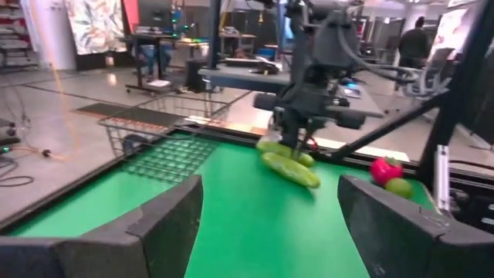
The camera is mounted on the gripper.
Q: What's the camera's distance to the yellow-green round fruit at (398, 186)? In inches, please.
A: I'd say 21.3 in.
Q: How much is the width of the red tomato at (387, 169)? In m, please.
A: I'd say 0.068 m.
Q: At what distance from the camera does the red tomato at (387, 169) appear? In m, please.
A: Looks like 0.577 m.
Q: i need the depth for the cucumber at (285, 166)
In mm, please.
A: Depth: 593 mm.
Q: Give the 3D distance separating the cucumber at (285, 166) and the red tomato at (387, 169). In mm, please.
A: I get 234 mm.
